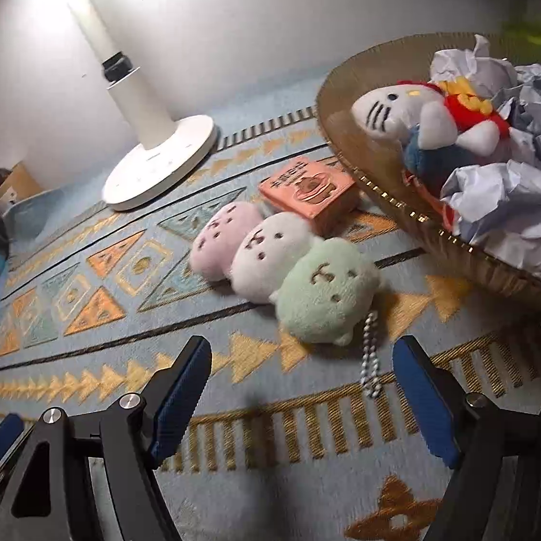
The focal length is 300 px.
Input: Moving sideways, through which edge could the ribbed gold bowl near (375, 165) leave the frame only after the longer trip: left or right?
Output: left
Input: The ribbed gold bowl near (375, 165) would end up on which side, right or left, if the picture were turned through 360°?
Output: right
